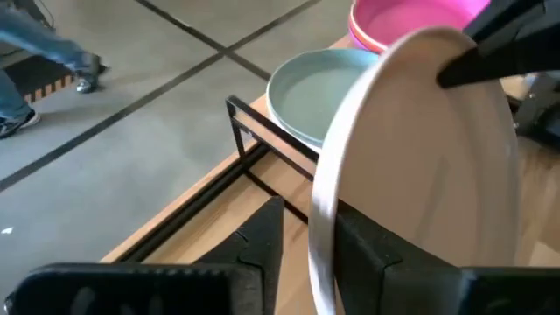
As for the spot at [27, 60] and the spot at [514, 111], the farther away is the spot at [27, 60].
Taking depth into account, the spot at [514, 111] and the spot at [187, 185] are 1.34 meters apart.
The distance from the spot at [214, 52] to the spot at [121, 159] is 1.10 meters.
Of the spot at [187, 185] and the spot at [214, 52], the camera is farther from the spot at [214, 52].
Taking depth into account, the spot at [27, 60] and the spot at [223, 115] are 1.64 meters apart.
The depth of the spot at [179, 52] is 2.19 meters.
